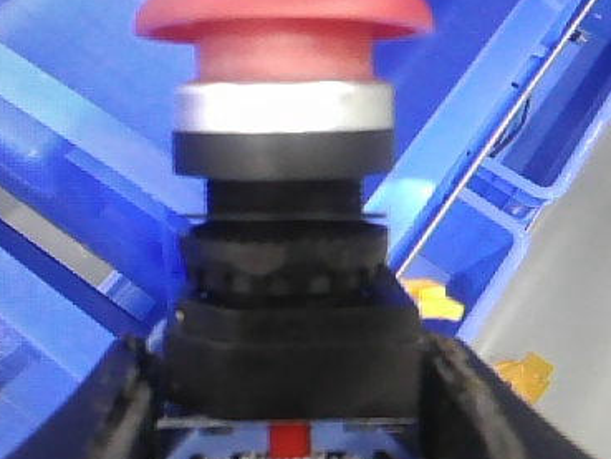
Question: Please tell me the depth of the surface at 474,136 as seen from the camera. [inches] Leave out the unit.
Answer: 10.6

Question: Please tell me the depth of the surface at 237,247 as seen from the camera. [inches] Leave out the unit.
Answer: 4.0

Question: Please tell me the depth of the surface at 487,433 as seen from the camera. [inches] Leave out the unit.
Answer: 3.6

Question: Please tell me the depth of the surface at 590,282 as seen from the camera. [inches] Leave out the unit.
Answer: 53.7

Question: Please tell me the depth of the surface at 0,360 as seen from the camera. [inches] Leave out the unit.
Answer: 12.2

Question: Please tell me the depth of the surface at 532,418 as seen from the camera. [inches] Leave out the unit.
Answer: 3.7

